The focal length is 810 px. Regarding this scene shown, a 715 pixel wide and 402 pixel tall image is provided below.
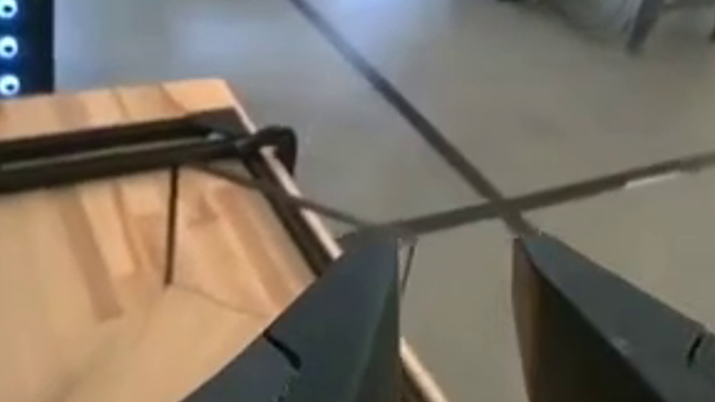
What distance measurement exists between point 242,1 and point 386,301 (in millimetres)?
3369

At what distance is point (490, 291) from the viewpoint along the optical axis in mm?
2136

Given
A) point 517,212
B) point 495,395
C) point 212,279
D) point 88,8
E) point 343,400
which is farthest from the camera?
point 88,8

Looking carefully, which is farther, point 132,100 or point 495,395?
point 495,395

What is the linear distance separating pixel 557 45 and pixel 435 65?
0.680 meters

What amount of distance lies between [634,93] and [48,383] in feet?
9.716

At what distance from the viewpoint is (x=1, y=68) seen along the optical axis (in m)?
2.072

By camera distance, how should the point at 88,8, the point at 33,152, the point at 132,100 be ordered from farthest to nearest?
the point at 88,8
the point at 132,100
the point at 33,152

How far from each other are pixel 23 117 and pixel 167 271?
0.989ft

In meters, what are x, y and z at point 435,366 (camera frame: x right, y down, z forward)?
(0.183, 0.376, 1.897)

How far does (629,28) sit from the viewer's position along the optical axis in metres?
3.756

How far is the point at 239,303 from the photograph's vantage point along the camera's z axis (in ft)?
2.529

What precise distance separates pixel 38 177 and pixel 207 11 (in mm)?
2460

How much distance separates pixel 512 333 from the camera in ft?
6.650

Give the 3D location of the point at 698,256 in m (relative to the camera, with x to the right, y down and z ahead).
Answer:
(1.032, 0.168, 2.408)

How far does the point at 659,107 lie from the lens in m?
3.162

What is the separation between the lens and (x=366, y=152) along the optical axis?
2582 millimetres

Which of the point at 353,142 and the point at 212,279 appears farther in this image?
the point at 353,142

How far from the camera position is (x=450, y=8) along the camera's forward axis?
11.859 feet

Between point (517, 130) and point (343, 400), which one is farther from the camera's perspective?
point (517, 130)

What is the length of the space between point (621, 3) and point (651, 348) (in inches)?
166.85

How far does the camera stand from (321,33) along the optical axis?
3.204 metres

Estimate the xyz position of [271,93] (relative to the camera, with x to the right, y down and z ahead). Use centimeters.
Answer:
(-29.0, -37.3, 276.9)
